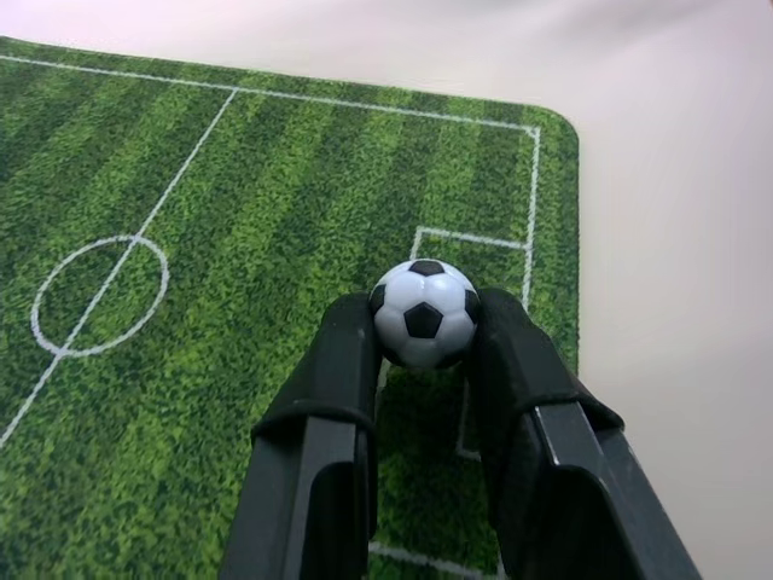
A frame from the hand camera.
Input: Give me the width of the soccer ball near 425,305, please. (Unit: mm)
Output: 19
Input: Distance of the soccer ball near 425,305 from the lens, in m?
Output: 0.085
